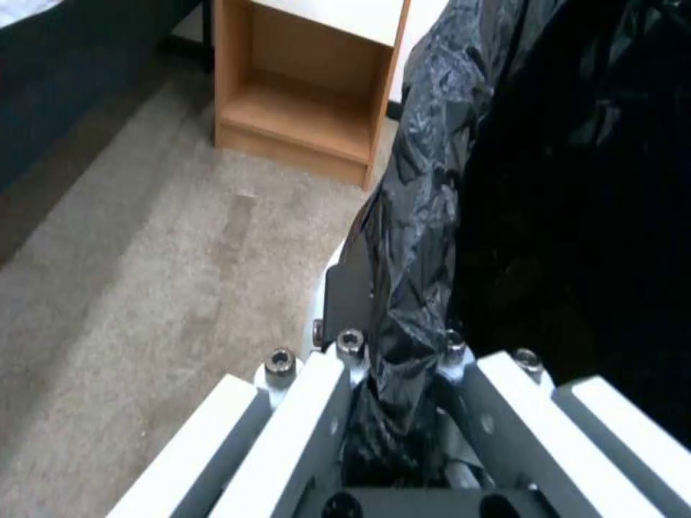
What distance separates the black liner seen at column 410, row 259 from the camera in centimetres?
It's 9.4 centimeters away.

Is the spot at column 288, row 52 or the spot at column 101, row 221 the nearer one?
The nearer one is the spot at column 101, row 221.

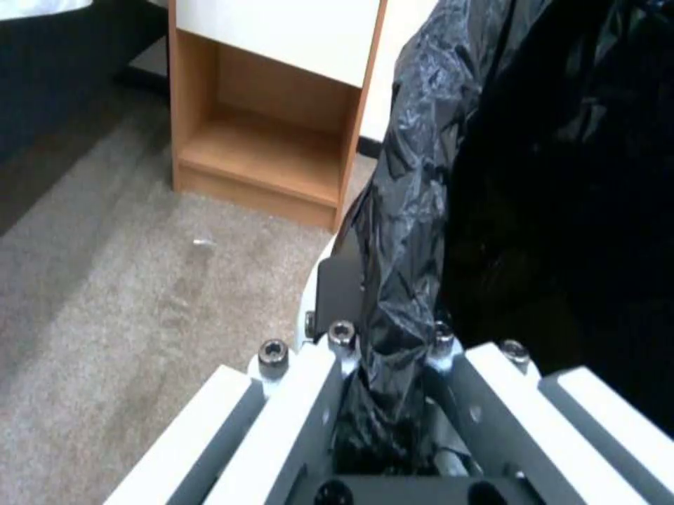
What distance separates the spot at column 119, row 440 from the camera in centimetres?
It's 44.3 centimeters away.

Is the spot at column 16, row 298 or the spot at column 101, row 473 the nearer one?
The nearer one is the spot at column 101, row 473.

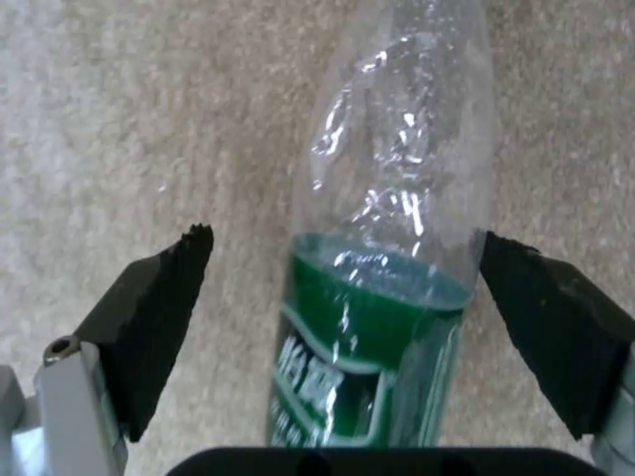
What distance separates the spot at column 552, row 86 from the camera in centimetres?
It's 12.6 centimeters away.

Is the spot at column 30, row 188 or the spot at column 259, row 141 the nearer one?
The nearer one is the spot at column 259, row 141.

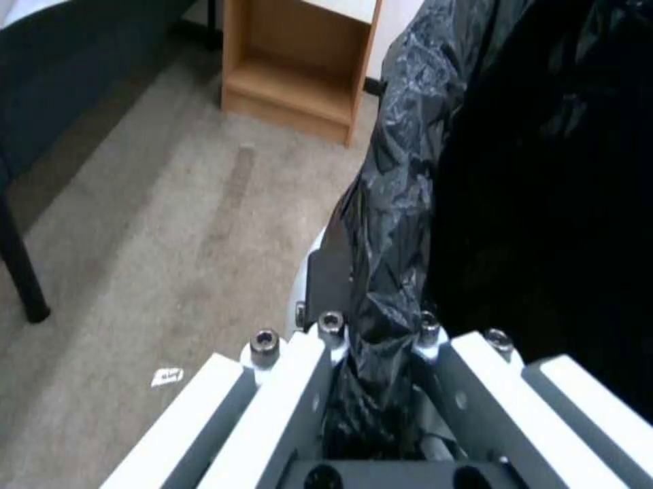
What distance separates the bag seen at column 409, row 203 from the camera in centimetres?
It's 9.9 centimeters away.

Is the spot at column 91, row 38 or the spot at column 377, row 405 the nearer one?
The nearer one is the spot at column 377, row 405.

